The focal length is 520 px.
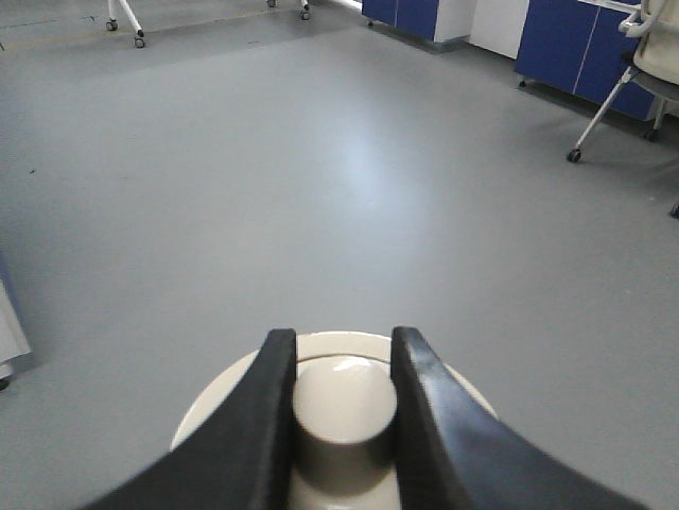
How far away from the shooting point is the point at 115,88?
2823 mm

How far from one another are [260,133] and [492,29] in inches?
73.75

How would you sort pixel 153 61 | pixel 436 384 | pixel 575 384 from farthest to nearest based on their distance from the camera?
pixel 153 61, pixel 575 384, pixel 436 384

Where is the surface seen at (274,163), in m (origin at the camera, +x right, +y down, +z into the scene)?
(-0.270, -0.312, 2.206)

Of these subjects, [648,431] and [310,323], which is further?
[310,323]

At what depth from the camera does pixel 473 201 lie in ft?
6.583

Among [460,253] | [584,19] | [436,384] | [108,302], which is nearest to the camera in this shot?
[436,384]

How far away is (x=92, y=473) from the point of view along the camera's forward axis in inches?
43.07

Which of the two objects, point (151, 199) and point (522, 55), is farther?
point (522, 55)

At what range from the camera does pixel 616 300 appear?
62.31 inches

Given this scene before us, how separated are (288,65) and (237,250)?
1.860 metres

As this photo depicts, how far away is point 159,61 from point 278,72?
743 mm

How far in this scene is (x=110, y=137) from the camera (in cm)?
235.5

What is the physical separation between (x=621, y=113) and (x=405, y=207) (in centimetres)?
152.1

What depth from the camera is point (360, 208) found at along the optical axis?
6.363ft

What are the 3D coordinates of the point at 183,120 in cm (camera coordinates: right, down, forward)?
(-74.4, -55.9, 252.3)

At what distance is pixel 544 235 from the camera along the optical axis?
1.841 meters

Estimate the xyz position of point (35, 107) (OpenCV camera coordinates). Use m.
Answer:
(-1.479, -0.632, 2.589)

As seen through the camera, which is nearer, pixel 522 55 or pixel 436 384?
pixel 436 384

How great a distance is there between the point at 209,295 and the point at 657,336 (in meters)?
1.265

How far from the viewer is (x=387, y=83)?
301.6 cm

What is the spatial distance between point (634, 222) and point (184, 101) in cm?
213.2

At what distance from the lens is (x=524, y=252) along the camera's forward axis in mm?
1758
